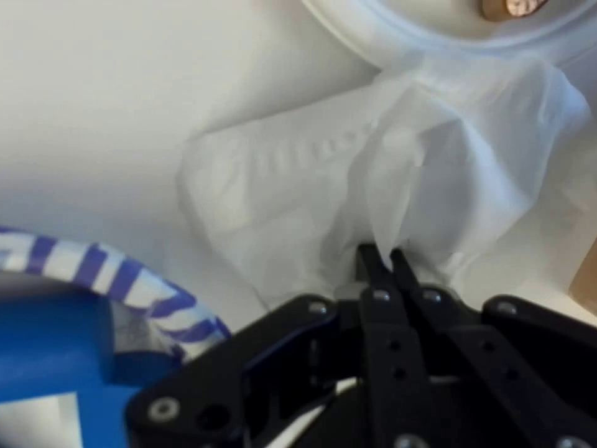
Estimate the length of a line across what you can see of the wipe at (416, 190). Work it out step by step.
Physical size: about 14.8 cm
Edge pixels: (227, 259), (595, 126)
Apparent size = sqrt((595 - 227)^2 + (259 - 126)^2) = 391 px
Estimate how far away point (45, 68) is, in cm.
12.5
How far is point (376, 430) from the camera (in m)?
0.072
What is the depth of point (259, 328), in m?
0.111
